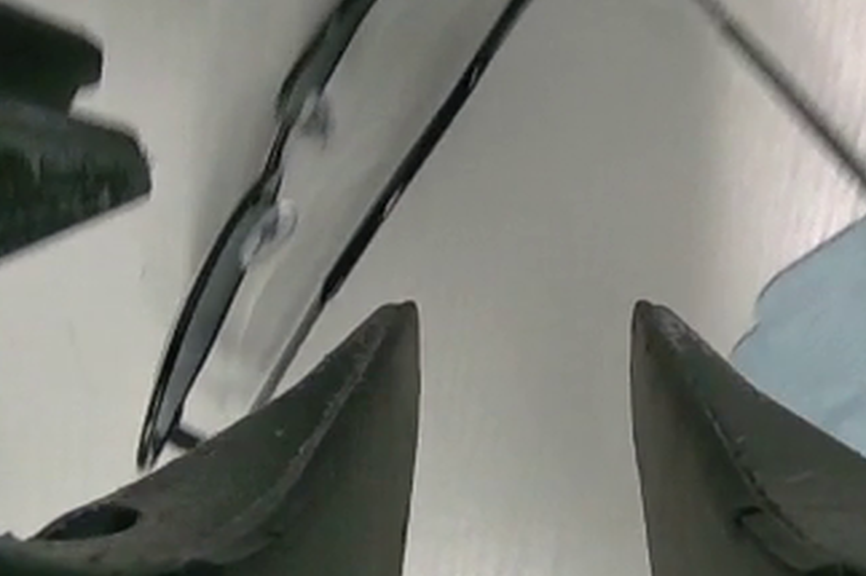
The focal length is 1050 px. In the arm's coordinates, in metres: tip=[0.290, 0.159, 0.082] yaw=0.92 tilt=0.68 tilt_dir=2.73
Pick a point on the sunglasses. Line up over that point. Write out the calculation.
Sunglasses: at (306, 108)
Where the gripper would land: (587, 219)
Offset right in the picture ≈ -0.059 m
Offset up in the picture ≈ 0.021 m
Picture right, in the arm's axes = (cos(yaw), sin(yaw)) = (cos(0.92), sin(0.92)) = (0.606, 0.796)
Picture up, in the arm's axes = (-sin(yaw), cos(yaw)) = (-0.796, 0.606)
Move = offset right × picture right + offset up × picture up = -0.059 × (0.606, 0.796) + 0.021 × (-0.796, 0.606) = (-0.052, -0.034) m
Goal = tip + move = (0.290, 0.159) + (-0.052, -0.034) = (0.238, 0.125) m
Distance to move = √((-0.052)² + (-0.034)²) = 0.062 m
Lined up before moving (within 0.02 m)? 0.062 ≥ 0.02, so no
